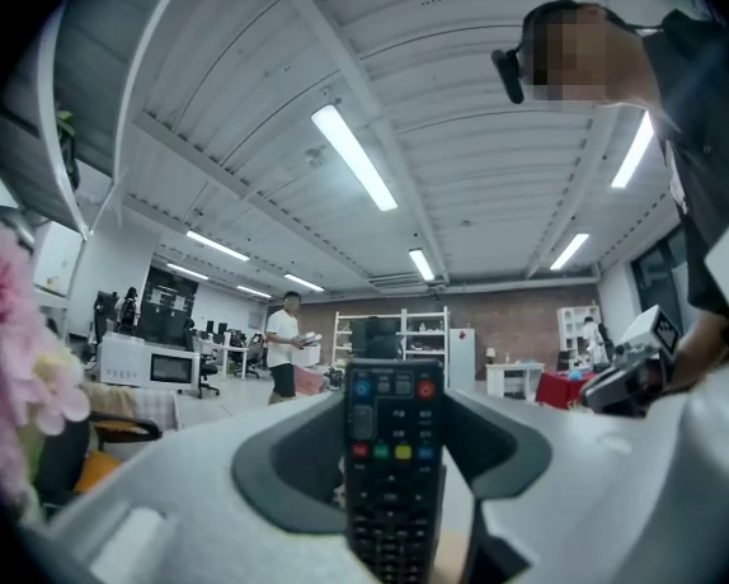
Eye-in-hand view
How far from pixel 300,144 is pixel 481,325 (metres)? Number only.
4.74
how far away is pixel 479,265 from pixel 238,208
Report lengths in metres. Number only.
4.72
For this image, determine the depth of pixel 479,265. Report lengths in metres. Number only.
3.79
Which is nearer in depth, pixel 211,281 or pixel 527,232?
pixel 527,232
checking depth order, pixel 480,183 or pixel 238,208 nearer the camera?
pixel 480,183
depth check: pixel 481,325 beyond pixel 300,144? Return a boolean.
True
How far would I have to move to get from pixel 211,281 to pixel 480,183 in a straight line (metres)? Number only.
6.10
